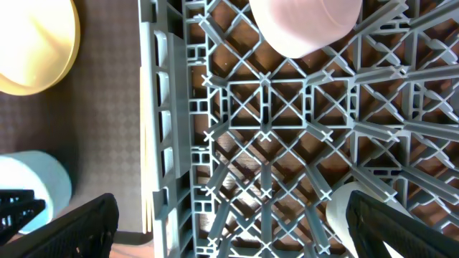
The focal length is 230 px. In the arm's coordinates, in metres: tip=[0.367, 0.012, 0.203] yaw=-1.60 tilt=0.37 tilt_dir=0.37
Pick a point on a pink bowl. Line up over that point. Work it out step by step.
Pink bowl: pixel (305, 21)
Where the gripper would land: (252, 142)
Gap right in the picture ≈ 0.045 m
Gap up in the picture ≈ 0.110 m
Picture right, in the arm's axes = (cos(yaw), sin(yaw)) = (cos(-1.60), sin(-1.60)) = (-0.029, -1.000)
Picture up, in the arm's axes = (-sin(yaw), cos(yaw)) = (1.000, -0.029)
Move = gap right · picture right + gap up · picture up = 0.045 · (-0.029, -1.000) + 0.110 · (1.000, -0.029) = (0.109, -0.048) m
Goal = tip + move = (0.367, 0.012) + (0.109, -0.048) = (0.476, -0.036) m
Distance to move = √(0.109² + (-0.048)²) = 0.119 m
Lined up before moving (within 0.02 m)? 0.119 ≥ 0.02, so no
